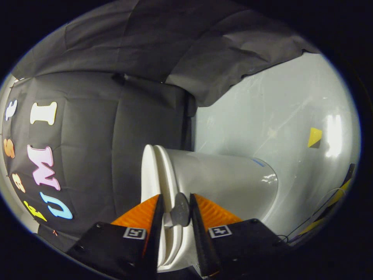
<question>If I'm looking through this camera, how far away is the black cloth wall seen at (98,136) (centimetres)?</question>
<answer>Approx. 56.2 centimetres</answer>
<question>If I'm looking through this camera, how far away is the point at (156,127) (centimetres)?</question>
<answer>Approx. 70.3 centimetres</answer>
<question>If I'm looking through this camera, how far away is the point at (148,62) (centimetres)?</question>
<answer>Approx. 53.1 centimetres</answer>
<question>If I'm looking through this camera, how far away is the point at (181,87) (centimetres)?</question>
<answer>Approx. 71.5 centimetres</answer>
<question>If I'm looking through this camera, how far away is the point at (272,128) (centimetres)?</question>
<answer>Approx. 32.4 centimetres</answer>
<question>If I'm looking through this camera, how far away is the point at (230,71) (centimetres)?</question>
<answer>Approx. 47.4 centimetres</answer>
